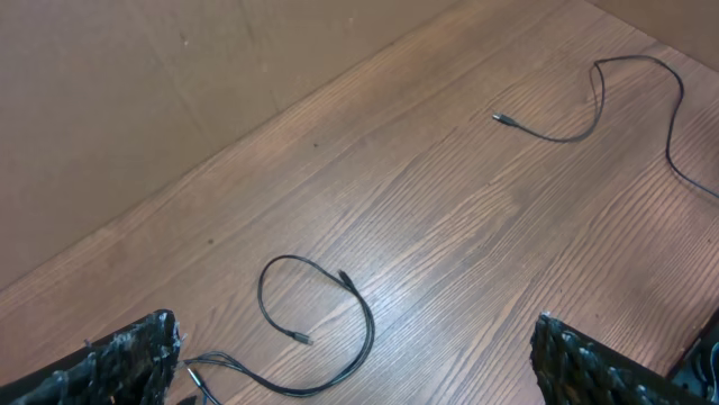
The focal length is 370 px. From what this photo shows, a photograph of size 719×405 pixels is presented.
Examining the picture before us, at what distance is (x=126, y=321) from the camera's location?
1.847 feet

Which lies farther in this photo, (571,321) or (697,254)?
(697,254)

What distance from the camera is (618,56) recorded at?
781mm

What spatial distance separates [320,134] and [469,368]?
1.567 ft

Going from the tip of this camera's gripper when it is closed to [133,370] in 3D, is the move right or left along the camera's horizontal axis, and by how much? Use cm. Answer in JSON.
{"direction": "left", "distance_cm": 4.8}

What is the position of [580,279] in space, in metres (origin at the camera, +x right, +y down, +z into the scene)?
(0.344, 0.120, 0.568)

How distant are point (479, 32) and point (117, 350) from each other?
0.922m

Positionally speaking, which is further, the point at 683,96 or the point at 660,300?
the point at 683,96

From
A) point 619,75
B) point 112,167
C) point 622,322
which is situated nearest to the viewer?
point 622,322

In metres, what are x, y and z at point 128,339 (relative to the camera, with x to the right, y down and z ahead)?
(-0.048, 0.028, 0.075)

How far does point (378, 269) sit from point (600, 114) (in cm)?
54.0

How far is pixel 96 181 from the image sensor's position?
576 millimetres

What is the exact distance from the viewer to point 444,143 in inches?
27.28

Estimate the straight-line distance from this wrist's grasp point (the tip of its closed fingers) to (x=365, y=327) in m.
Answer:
0.477

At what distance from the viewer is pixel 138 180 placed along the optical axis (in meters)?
0.627

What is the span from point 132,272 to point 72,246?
0.421 ft

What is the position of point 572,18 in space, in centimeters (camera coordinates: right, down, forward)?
(49.1, -42.8, 84.0)

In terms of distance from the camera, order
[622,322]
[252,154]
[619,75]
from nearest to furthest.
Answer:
[622,322]
[252,154]
[619,75]

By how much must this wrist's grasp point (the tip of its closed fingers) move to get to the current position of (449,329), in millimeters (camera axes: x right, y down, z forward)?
(133, 154, 447)

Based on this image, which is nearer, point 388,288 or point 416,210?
point 388,288

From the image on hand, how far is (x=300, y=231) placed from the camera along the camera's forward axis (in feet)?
2.040

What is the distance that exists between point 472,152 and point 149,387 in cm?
66.5

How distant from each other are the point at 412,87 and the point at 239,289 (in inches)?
20.30

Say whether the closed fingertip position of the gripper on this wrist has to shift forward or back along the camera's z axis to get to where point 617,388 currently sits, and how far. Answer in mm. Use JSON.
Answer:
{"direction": "back", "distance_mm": 30}

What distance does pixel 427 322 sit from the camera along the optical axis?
1.796 ft

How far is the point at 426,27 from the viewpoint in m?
0.843

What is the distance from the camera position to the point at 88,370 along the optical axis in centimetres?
6.4
